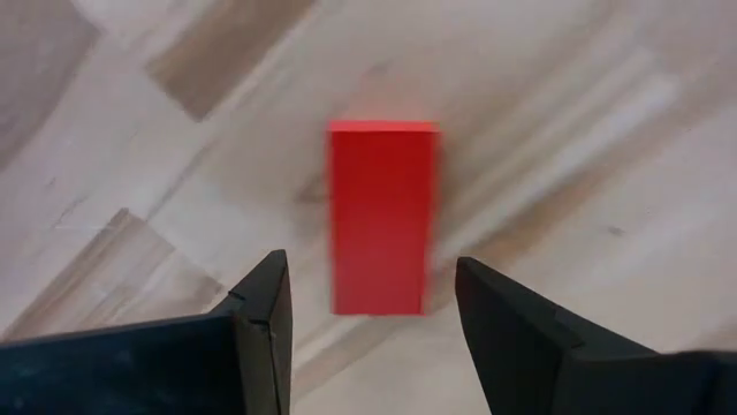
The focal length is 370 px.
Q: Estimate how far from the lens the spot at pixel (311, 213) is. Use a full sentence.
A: In this image, the depth of the spot at pixel (311, 213) is roughly 12.8 cm.
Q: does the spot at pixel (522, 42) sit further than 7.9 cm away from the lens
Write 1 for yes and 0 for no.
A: 1
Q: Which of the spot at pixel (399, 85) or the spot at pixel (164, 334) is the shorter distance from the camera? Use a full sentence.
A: Of the spot at pixel (399, 85) and the spot at pixel (164, 334), the lower depth value goes to the spot at pixel (164, 334).
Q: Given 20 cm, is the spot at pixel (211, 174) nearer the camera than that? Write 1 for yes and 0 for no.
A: 1
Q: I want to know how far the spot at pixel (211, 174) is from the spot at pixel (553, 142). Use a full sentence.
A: The real-world distance between the spot at pixel (211, 174) and the spot at pixel (553, 142) is approximately 11.1 cm.
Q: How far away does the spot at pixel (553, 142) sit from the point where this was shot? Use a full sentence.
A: The range from the camera to the spot at pixel (553, 142) is 11.9 cm.
